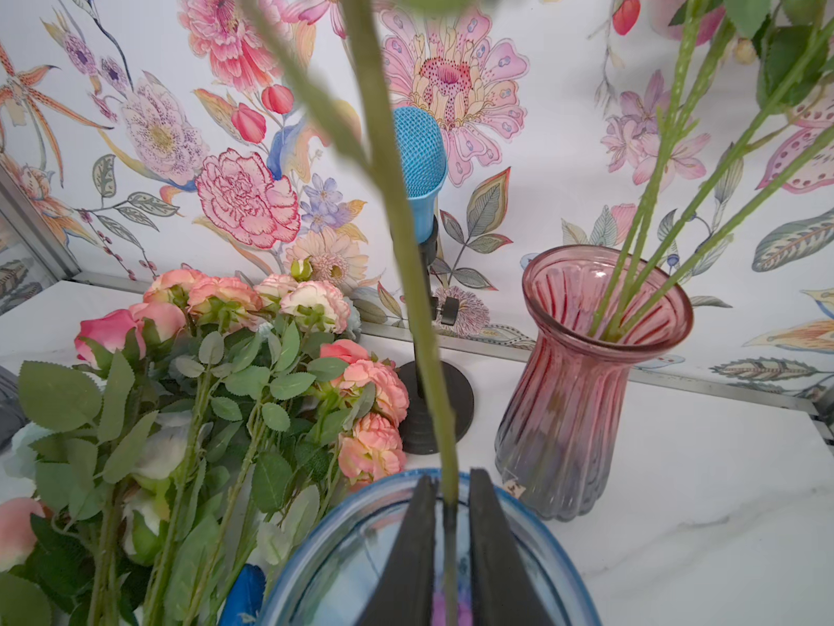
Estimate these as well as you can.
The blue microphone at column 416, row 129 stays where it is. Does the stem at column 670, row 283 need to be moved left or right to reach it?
left
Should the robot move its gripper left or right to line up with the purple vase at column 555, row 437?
right
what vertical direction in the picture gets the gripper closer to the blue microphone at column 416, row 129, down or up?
up
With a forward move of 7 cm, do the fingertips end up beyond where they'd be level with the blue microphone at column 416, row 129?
no
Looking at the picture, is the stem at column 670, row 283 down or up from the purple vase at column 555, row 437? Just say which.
up
